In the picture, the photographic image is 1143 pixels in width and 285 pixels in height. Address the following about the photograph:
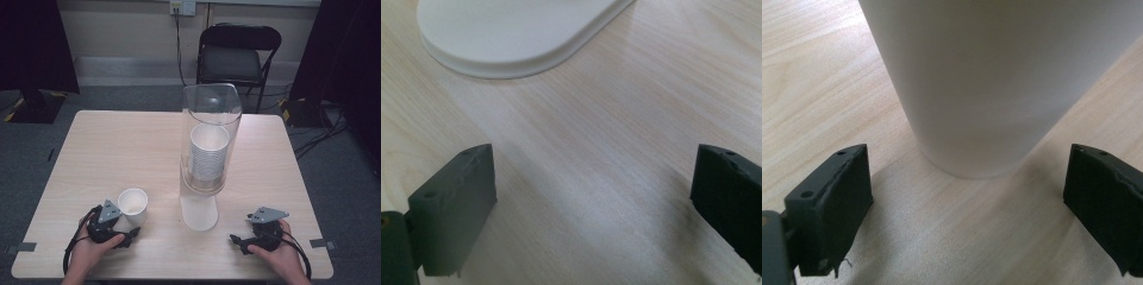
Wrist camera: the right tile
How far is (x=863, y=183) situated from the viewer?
0.085m

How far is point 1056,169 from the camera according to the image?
4.46 inches

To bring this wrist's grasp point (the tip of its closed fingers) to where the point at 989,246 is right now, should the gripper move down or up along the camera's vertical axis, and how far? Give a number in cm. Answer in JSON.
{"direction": "down", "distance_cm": 3.2}

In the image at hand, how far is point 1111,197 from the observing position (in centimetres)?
7.2

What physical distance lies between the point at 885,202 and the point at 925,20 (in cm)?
8.0

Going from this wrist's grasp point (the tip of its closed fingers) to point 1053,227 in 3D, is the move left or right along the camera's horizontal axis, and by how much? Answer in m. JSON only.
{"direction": "right", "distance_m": 0.034}

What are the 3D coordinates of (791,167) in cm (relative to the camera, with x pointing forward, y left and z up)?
(11.0, 7.1, -1.1)

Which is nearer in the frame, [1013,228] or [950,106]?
[950,106]

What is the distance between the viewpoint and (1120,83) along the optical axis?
0.451 ft

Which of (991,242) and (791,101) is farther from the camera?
(791,101)

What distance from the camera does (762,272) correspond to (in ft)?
0.144

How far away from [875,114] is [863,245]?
0.060 m

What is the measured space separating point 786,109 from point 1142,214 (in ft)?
0.478

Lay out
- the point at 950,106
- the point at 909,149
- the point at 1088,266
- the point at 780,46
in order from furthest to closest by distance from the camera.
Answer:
the point at 780,46
the point at 909,149
the point at 1088,266
the point at 950,106

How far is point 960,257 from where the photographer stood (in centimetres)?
9.6

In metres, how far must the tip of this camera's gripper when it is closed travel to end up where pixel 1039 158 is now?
0.033

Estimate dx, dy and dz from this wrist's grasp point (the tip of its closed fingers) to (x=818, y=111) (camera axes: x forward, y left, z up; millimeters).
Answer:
(11, 71, 23)

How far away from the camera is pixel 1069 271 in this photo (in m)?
0.094

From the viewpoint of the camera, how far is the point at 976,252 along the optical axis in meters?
0.097

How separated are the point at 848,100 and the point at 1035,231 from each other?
10.5 cm

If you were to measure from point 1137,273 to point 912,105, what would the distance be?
0.236 feet

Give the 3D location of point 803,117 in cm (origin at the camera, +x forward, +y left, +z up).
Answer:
(12.3, 7.3, 1.3)

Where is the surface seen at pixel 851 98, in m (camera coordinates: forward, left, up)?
(0.129, 0.051, 0.023)

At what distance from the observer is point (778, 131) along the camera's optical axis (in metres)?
0.119

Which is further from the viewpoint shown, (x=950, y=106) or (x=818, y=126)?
(x=818, y=126)

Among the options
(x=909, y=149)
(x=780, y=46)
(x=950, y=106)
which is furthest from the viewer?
(x=780, y=46)
